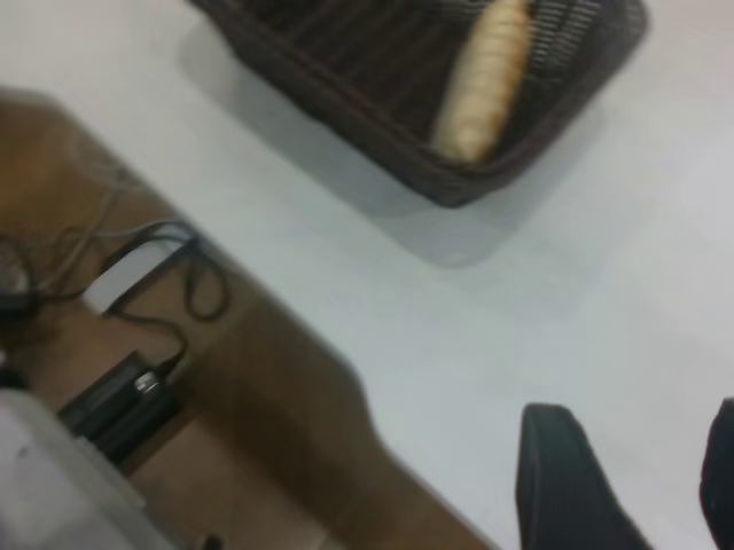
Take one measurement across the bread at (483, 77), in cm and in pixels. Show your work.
Real size: about 4.6 cm
Endpoints: (455, 67), (517, 90)
Apparent size = sqrt((517 - 455)^2 + (90 - 67)^2) = 66 px
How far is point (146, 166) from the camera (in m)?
0.50
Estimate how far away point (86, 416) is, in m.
1.24
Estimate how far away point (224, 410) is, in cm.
130.8
